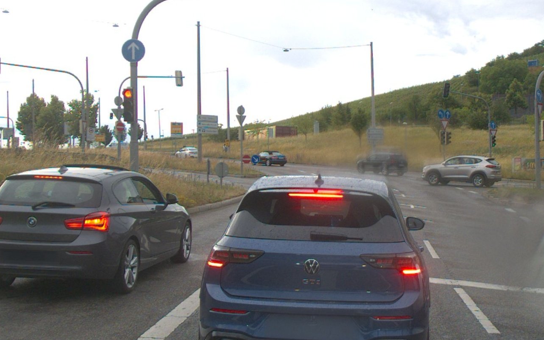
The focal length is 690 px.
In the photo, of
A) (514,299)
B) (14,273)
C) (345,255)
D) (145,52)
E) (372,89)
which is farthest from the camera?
(372,89)

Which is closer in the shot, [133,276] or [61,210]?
[61,210]

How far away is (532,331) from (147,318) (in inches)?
151

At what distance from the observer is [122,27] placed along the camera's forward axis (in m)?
18.0

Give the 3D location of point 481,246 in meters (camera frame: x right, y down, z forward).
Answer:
(4.37, 1.52, 14.08)

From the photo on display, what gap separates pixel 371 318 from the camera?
4566 mm

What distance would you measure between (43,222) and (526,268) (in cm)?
757

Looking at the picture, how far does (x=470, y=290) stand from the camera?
896 cm

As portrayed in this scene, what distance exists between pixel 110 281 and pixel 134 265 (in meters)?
0.81

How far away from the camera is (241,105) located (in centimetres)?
4785

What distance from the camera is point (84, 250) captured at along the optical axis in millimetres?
7619

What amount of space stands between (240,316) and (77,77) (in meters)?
40.4

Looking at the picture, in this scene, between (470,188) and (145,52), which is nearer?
(145,52)

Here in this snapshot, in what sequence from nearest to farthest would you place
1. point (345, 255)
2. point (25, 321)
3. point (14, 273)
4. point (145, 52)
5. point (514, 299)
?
point (345, 255) < point (25, 321) < point (14, 273) < point (514, 299) < point (145, 52)

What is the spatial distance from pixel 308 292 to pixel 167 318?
2.73 metres

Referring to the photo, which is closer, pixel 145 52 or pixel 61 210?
pixel 61 210

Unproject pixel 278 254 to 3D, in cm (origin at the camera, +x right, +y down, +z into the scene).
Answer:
(4, 55, 470)

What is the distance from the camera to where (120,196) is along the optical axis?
8108mm

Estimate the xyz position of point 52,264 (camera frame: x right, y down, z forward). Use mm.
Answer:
(-2353, 972, 7601)

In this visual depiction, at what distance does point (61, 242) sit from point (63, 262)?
202 millimetres

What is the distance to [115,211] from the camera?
807 cm

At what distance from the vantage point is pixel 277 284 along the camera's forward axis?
15.5 ft

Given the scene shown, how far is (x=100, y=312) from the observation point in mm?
7425
